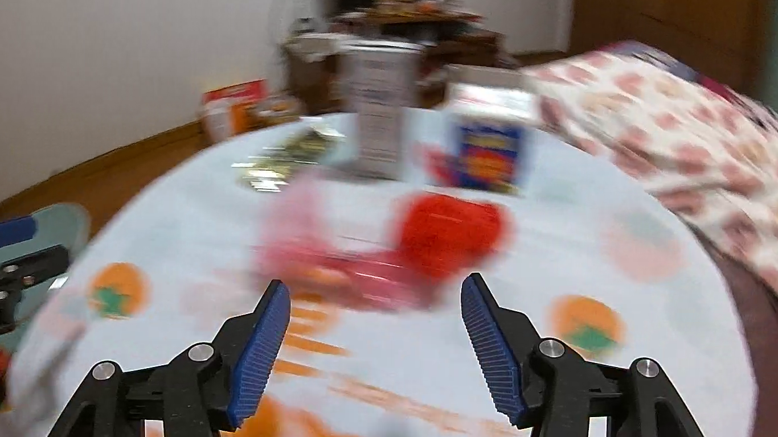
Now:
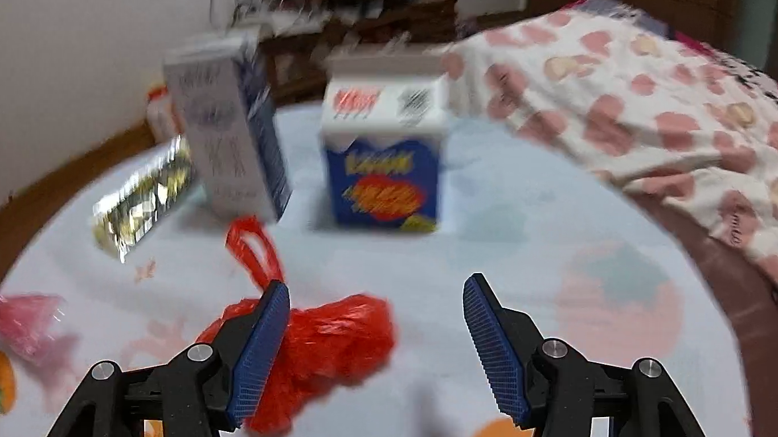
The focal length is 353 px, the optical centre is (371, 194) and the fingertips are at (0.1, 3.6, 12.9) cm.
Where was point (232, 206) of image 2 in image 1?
[373, 164]
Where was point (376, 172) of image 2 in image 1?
[488, 147]
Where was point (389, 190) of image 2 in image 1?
[492, 160]
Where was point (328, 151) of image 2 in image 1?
[462, 128]
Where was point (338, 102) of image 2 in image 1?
[466, 98]
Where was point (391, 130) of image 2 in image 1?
[501, 119]
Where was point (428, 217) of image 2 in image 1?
[513, 183]
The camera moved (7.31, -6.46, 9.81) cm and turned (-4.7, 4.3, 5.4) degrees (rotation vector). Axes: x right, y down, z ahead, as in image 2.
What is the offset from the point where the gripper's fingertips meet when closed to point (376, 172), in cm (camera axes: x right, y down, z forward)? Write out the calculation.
Match in image 1: (488, 147)
Lens distortion: too large to triangulate
Depth by eye ~ 21.1 cm
Right of the camera = (x - centre x) * depth / focal length = (376 - 371) * 21.1 / 353 = 0.3 cm
Down from the camera = (y - centre y) * depth / focal length = (172 - 194) * 21.1 / 353 = -1.3 cm
From the fingertips = (right, down, depth) - fingertips = (0.3, -1.3, 21.1) - (0.1, 3.6, 12.9) = (0.2, -4.9, 8.2) cm
Between the fingers? no
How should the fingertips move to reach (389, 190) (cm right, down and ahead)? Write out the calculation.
Match in image 1: (492, 160)
Lens distortion: too large to triangulate
Depth by eye ~ 21.9 cm
Right of the camera = (x - centre x) * depth / focal length = (389 - 371) * 21.9 / 353 = 1.1 cm
Down from the camera = (y - centre y) * depth / focal length = (190 - 194) * 21.9 / 353 = -0.2 cm
From the fingertips = (right, down, depth) - fingertips = (1.1, -0.2, 21.9) - (0.1, 3.6, 12.9) = (1.0, -3.8, 9.0) cm
Between the fingers? no
